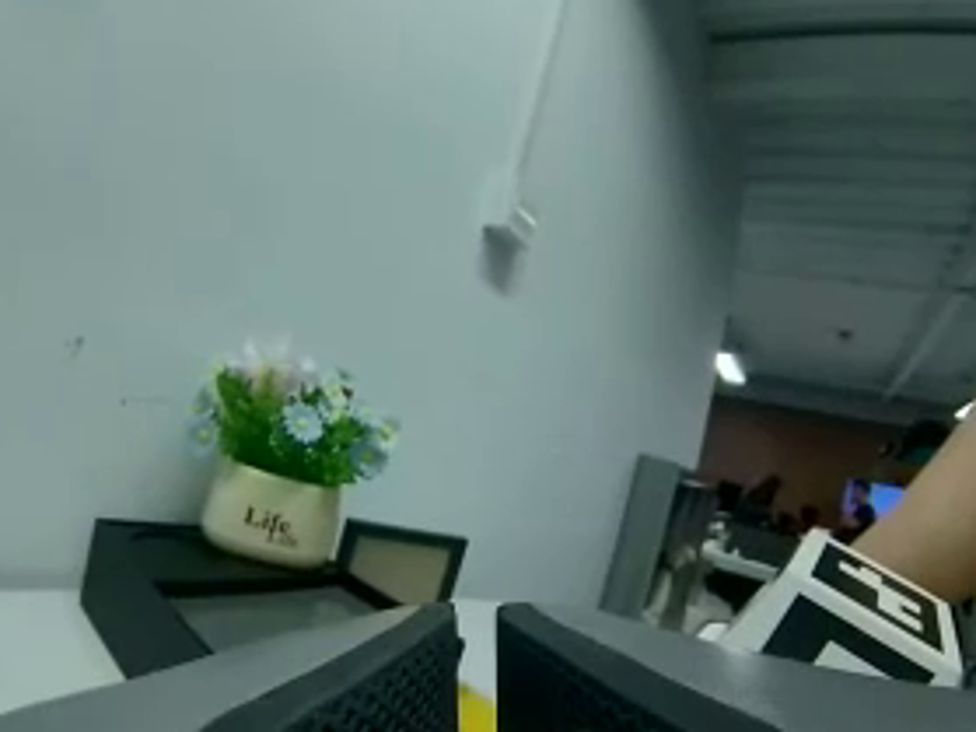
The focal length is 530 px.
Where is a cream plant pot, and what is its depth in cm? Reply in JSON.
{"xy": [257, 516], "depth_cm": 42.9}
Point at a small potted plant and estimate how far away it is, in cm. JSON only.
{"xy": [288, 436], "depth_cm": 42.8}
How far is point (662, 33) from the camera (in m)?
1.324
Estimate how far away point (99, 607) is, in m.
0.342
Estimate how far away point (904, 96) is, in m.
1.513
